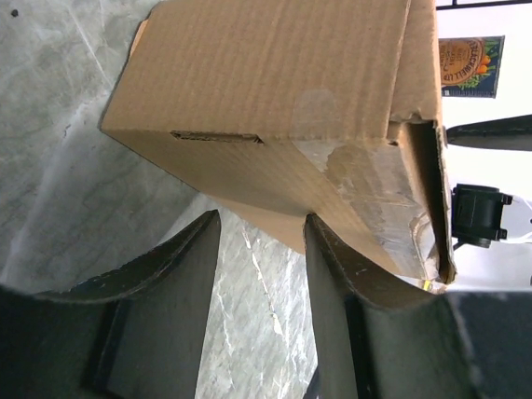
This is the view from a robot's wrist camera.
[request] Measure the sideways offset of the box @ (286, 96) from the jaws.
[reply] 0.9 centimeters right.
